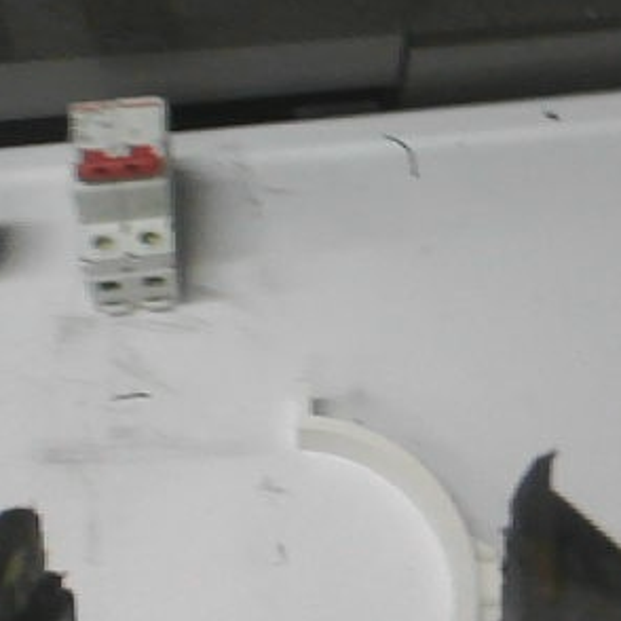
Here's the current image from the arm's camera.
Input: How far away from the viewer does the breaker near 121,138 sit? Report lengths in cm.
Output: approximately 38.8 centimeters
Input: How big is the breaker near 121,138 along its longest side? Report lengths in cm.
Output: approximately 8.4 centimeters
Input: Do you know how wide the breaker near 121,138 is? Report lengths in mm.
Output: approximately 36 millimeters
